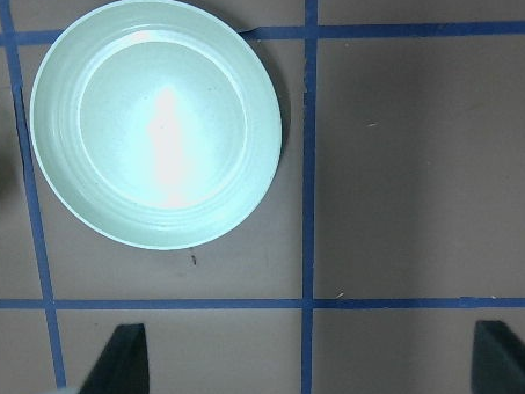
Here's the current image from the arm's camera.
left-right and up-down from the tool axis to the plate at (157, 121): left: 10.9 centimeters; up: 4.4 centimeters
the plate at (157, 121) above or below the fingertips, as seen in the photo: above
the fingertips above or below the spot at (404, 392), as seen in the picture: above
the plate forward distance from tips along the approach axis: 29.2 centimeters
